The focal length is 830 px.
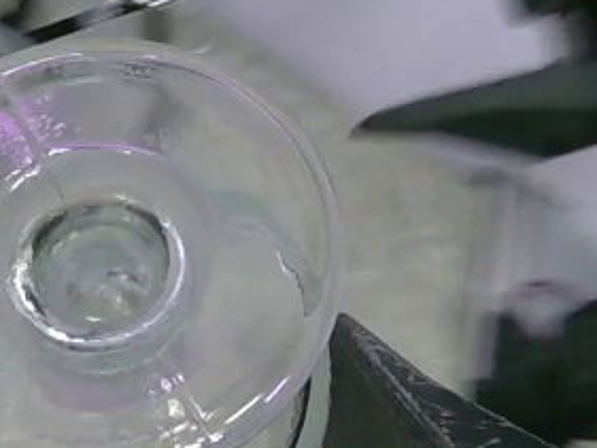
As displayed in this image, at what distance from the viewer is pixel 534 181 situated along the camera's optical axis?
899 mm

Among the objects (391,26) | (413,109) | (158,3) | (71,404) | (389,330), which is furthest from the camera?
(391,26)

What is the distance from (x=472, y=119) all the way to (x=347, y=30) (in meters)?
0.55

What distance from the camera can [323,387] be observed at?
0.425 ft

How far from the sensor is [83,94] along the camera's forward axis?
3.98 inches

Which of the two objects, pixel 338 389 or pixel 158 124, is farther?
pixel 338 389

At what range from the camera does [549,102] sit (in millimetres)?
261

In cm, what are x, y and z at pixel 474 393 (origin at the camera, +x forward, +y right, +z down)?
(69.7, 13.9, 13.7)

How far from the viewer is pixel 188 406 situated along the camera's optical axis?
0.306 feet

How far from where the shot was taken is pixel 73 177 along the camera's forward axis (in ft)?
0.33

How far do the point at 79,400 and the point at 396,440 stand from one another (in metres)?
0.04

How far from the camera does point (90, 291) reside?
96 millimetres

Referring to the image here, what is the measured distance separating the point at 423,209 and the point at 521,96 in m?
0.54

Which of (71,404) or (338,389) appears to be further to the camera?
(338,389)

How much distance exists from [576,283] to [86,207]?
2.658ft

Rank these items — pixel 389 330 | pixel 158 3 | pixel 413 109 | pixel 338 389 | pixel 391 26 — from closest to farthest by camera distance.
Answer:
pixel 338 389
pixel 413 109
pixel 158 3
pixel 389 330
pixel 391 26

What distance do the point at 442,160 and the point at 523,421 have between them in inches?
11.41

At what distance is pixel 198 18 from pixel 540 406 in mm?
447

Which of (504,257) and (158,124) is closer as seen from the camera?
(158,124)

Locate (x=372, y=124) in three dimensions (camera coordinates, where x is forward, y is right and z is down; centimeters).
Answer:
(27.4, 2.3, -3.2)

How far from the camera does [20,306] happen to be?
0.09m

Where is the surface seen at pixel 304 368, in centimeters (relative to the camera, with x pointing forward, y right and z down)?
(9.7, 0.0, 1.7)

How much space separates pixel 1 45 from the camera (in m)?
0.62
